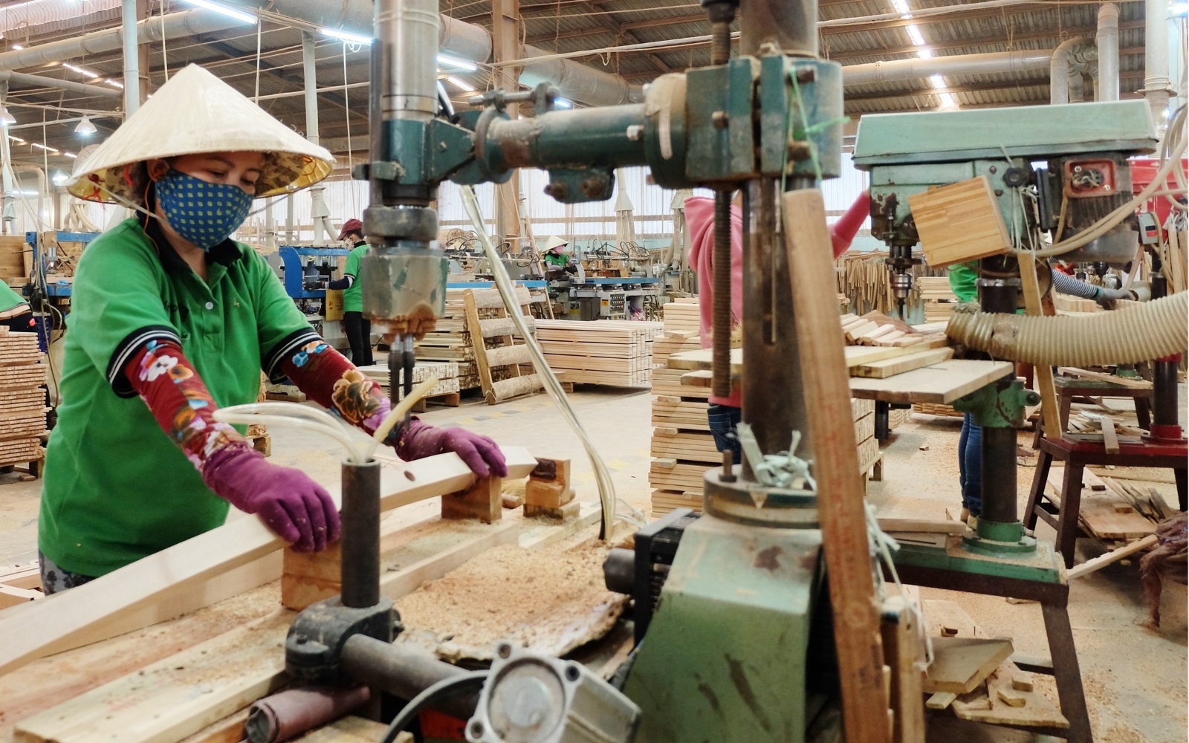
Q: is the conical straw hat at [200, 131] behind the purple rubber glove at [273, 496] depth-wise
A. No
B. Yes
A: B.
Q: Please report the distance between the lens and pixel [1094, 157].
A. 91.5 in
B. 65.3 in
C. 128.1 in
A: A.
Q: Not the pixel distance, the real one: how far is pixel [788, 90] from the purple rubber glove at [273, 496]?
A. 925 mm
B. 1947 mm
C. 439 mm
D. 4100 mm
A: A.
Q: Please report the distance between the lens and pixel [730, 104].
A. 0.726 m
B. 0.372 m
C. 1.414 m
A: C.
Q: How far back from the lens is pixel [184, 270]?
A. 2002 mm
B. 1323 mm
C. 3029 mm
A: A.
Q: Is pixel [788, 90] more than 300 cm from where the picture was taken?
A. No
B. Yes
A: A.
